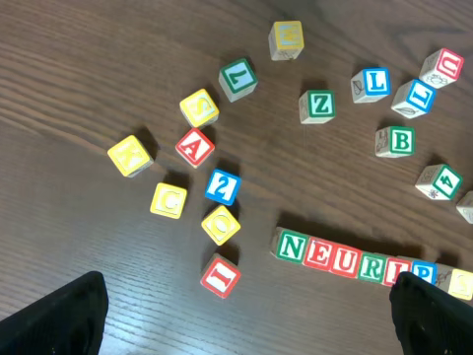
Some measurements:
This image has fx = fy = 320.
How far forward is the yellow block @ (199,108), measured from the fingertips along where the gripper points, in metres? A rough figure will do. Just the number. 0.25
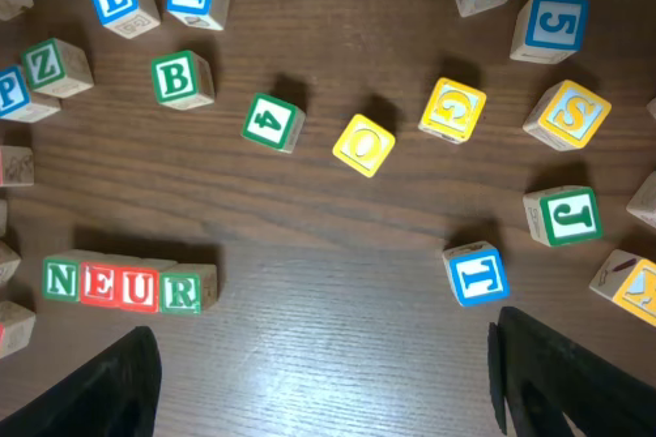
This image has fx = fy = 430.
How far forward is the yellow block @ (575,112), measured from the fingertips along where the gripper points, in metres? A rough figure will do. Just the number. 0.17
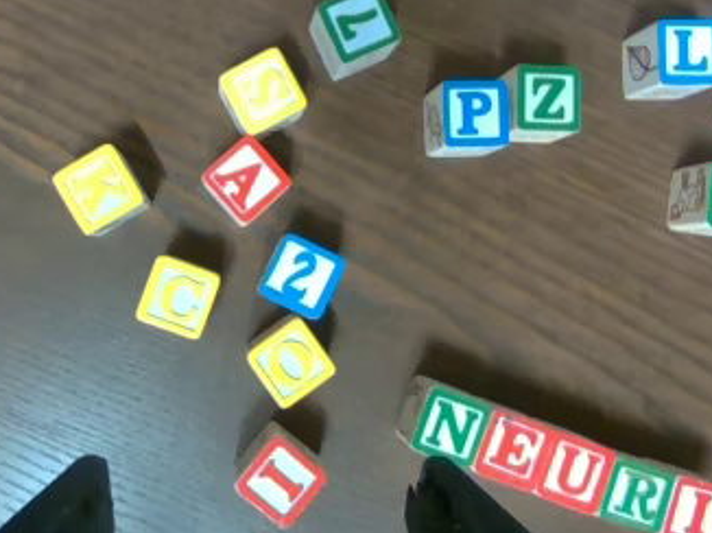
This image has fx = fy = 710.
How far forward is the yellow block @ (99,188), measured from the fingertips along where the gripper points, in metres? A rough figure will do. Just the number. 0.22
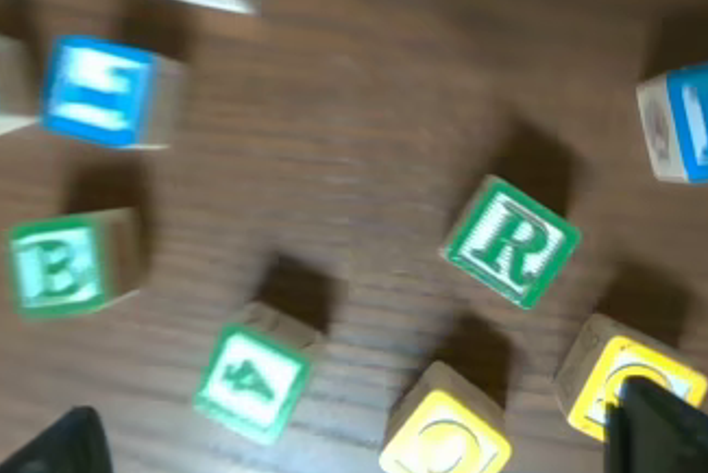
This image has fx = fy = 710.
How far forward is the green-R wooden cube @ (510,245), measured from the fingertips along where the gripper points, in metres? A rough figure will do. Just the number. 0.11
